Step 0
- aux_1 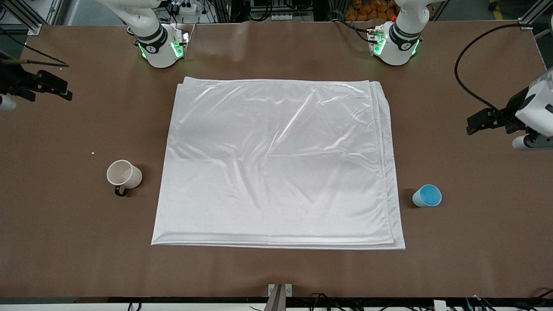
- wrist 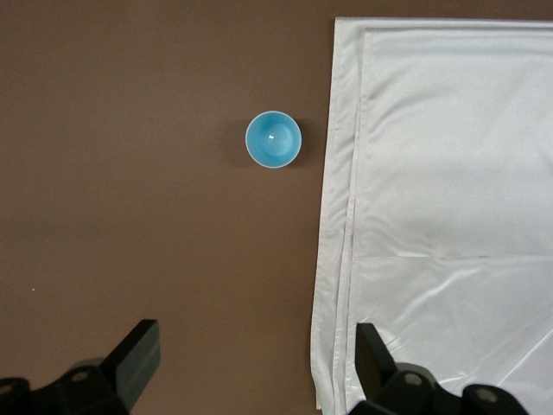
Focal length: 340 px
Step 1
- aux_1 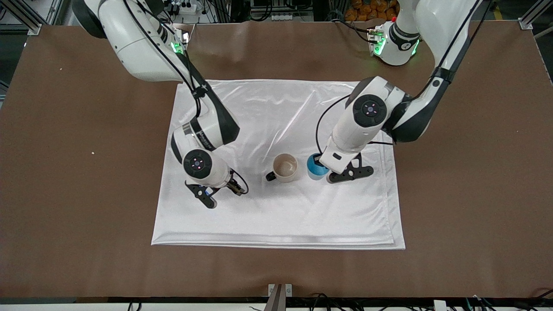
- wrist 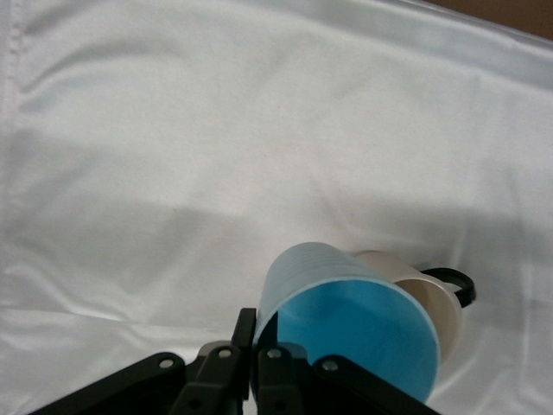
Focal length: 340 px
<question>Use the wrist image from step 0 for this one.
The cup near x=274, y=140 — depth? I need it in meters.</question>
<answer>Approximately 0.528 m.</answer>
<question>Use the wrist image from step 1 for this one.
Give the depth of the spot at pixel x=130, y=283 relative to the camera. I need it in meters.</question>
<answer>Approximately 0.329 m.</answer>
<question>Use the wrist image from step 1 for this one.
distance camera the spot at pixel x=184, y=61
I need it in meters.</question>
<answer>Approximately 0.303 m.</answer>
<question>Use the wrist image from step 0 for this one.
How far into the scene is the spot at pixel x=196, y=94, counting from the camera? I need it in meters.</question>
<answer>Approximately 0.527 m.</answer>
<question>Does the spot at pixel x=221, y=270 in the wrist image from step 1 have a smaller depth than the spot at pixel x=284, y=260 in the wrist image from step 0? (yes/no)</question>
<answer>Yes.</answer>
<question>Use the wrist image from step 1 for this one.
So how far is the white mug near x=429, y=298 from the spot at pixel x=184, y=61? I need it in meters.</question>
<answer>Approximately 0.305 m.</answer>
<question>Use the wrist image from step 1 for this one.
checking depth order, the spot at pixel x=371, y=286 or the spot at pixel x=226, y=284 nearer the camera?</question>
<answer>The spot at pixel x=371, y=286.</answer>
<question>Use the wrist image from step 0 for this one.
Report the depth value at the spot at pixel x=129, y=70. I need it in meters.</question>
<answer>Approximately 0.523 m.</answer>
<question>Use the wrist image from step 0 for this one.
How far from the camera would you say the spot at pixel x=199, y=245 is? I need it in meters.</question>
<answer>Approximately 0.576 m.</answer>
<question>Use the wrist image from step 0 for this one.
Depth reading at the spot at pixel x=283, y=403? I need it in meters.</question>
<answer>Approximately 0.634 m.</answer>
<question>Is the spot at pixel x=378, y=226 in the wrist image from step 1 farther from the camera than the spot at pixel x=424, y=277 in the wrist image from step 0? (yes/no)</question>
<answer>No.</answer>
